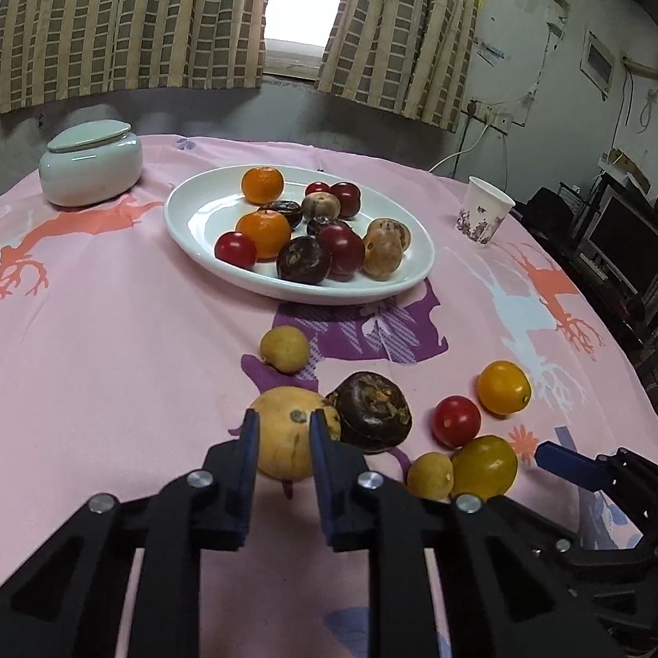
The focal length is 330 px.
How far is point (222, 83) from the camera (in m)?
0.672
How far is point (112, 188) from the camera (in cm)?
31.1
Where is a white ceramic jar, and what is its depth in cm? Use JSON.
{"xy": [95, 160], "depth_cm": 27.5}
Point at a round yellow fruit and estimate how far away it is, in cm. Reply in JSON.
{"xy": [485, 463], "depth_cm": 13.2}
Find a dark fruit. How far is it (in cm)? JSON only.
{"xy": [303, 261], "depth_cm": 22.6}
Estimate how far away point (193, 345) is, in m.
0.196
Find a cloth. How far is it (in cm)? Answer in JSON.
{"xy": [65, 358], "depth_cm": 17.1}
